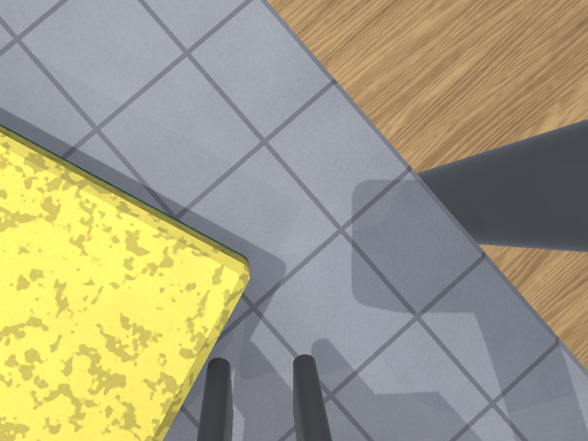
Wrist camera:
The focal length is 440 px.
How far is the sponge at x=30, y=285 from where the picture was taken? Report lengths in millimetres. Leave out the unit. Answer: 79
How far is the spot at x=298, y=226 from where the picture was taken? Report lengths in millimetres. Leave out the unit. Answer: 112
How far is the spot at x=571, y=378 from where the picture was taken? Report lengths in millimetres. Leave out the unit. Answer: 120
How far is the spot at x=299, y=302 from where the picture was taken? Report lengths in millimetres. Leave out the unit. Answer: 112
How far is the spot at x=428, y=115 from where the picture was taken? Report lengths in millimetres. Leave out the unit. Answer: 846
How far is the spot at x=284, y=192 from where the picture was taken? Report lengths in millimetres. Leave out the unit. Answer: 112
